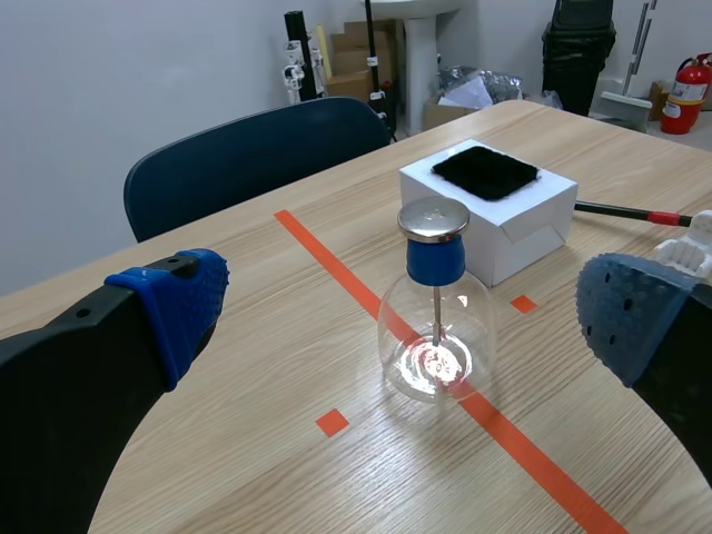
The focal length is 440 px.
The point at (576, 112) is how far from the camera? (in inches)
93.4
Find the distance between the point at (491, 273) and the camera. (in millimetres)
440
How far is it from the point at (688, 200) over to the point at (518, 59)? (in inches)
90.2
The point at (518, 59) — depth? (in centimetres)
246.0
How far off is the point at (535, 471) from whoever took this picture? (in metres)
0.304
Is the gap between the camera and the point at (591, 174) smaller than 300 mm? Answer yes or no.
No.
